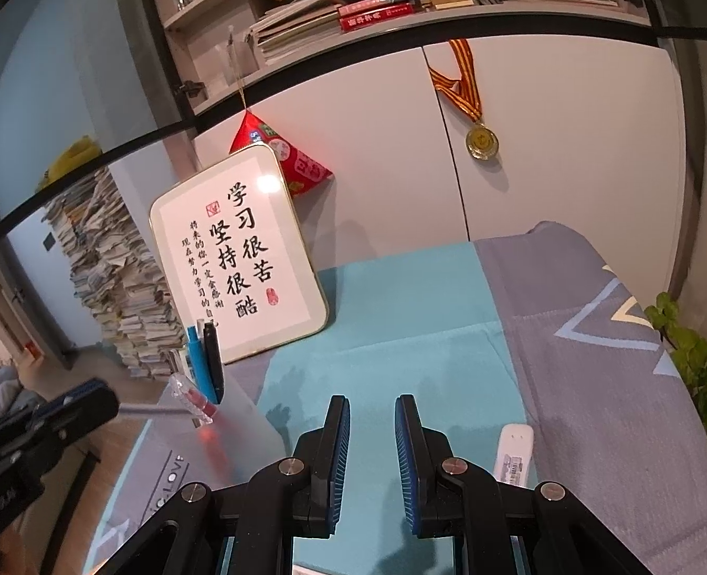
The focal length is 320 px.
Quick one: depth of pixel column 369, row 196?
Measured from the camera, pixel column 369, row 196 is 628 mm away.

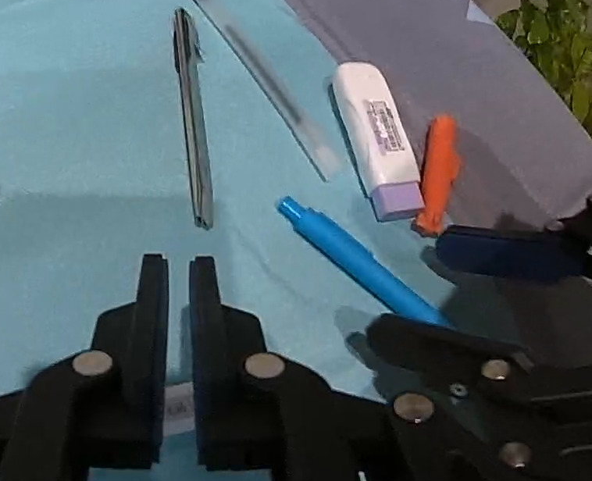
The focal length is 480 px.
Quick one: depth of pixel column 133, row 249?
Measured from the camera, pixel column 133, row 249 is 173 mm away.

